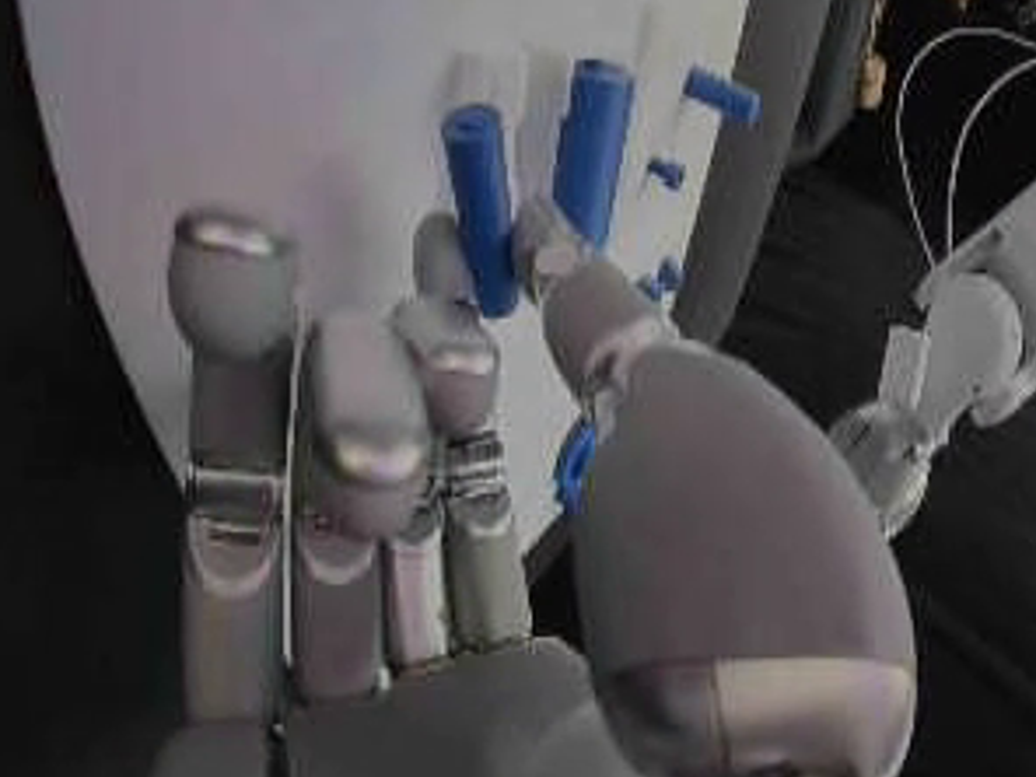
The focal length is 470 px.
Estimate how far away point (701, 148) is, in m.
0.311
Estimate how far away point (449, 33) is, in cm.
12.2
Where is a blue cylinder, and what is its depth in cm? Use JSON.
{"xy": [600, 96], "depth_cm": 14.8}
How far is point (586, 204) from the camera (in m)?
0.172
